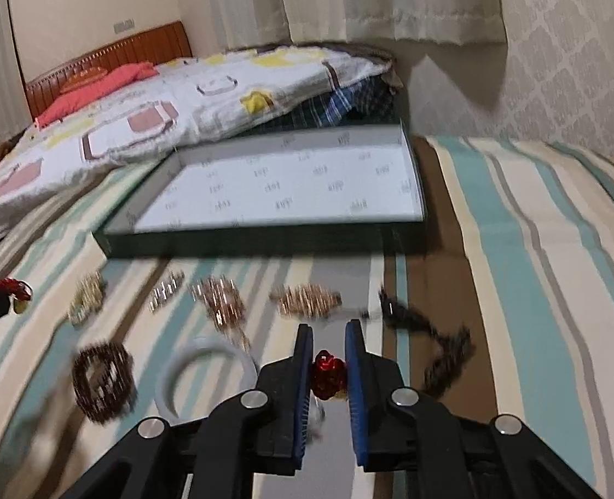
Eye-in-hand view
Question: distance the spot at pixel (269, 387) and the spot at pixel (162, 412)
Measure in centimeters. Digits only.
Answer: 13.8

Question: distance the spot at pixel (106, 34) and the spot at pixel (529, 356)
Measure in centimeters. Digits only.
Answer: 301.9

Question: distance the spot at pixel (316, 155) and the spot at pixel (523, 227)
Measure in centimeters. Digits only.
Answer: 26.7

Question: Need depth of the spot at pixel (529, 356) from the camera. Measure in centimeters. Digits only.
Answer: 16.6

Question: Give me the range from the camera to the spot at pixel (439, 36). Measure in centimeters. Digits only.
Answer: 66.4

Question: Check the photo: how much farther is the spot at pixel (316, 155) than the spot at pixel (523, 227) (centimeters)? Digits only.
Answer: 16.5

